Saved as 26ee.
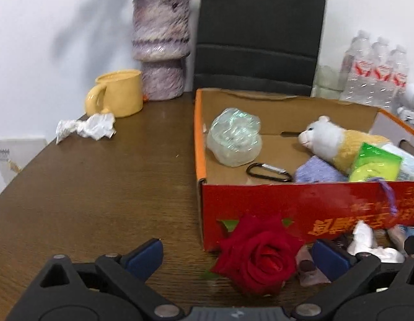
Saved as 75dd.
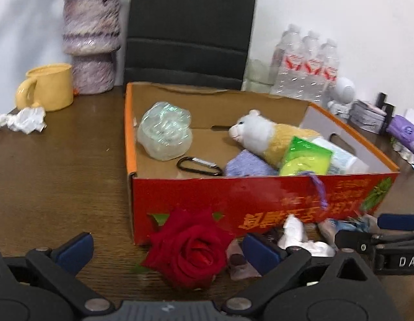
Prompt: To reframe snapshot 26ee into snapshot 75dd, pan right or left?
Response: right

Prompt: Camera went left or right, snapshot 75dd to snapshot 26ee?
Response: left

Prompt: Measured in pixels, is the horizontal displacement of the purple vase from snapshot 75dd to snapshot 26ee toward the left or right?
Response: right

